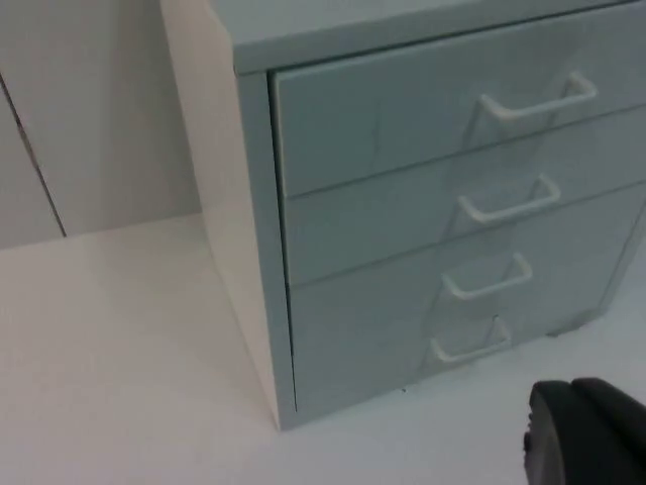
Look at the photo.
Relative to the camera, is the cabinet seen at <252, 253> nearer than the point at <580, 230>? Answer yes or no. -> yes
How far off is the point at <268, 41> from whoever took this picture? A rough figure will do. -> 12 in
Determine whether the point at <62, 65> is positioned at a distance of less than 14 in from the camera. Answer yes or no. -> no
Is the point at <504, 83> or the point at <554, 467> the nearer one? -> the point at <554, 467>
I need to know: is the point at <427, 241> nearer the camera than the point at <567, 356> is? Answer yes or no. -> yes
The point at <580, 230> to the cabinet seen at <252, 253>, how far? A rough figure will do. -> 11 in
